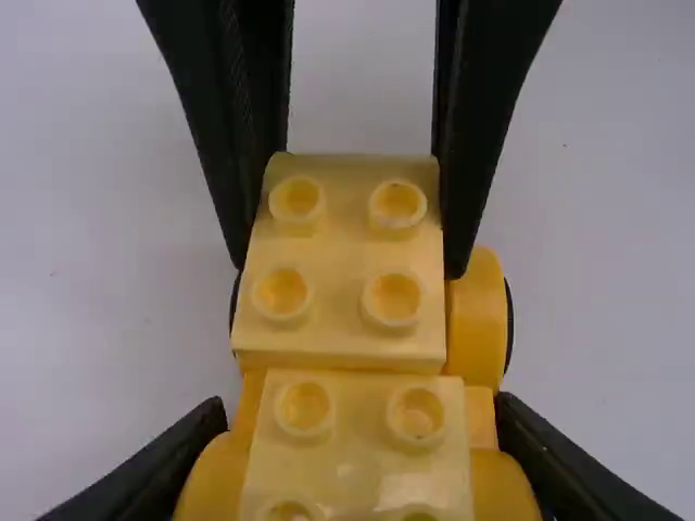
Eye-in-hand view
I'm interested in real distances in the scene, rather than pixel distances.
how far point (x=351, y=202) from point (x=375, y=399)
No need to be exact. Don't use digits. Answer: Three centimetres
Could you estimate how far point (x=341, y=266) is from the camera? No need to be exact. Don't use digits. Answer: Seven centimetres
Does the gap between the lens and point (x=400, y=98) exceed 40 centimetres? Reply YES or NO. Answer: NO
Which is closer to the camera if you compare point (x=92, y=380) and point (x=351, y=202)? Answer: Point (x=351, y=202)
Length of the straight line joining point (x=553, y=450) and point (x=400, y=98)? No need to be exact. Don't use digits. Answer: Fifteen centimetres
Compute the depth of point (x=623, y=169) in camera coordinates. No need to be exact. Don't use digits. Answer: Sixteen centimetres
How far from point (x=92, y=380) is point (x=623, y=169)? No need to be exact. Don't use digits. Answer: Nineteen centimetres
